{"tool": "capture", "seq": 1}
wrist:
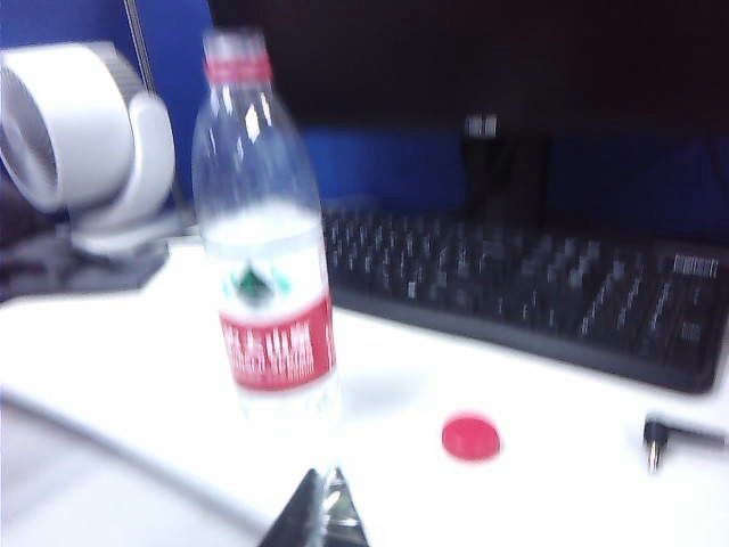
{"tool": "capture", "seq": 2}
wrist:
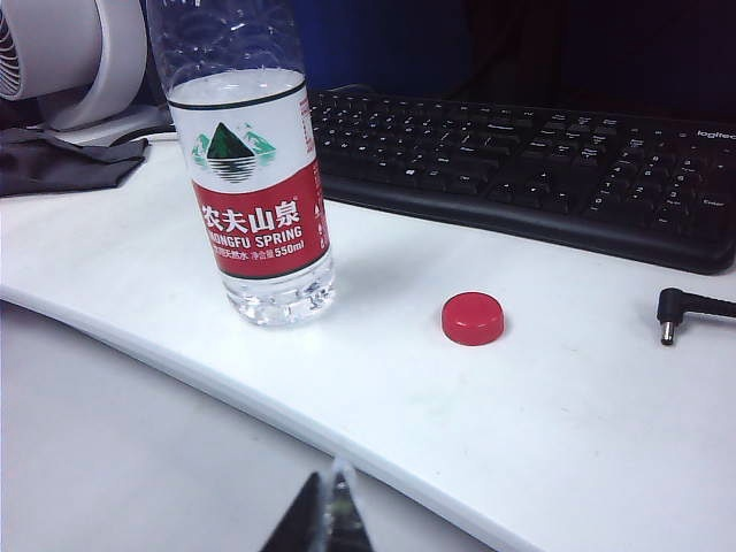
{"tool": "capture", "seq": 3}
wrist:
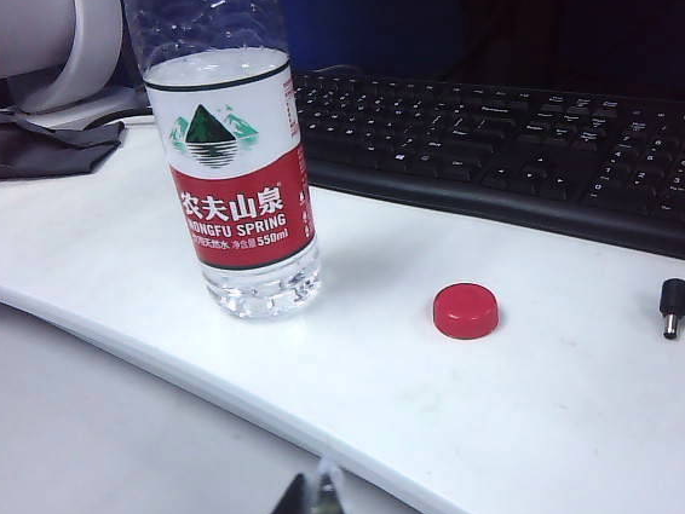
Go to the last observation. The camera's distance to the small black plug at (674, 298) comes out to 0.25 m.
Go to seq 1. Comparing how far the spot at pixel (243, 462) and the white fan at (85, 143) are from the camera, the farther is the white fan at (85, 143).
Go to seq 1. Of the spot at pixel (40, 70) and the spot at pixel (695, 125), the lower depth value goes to the spot at pixel (695, 125).
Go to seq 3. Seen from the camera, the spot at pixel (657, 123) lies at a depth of 0.36 m.
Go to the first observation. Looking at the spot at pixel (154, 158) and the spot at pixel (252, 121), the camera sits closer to the spot at pixel (252, 121).
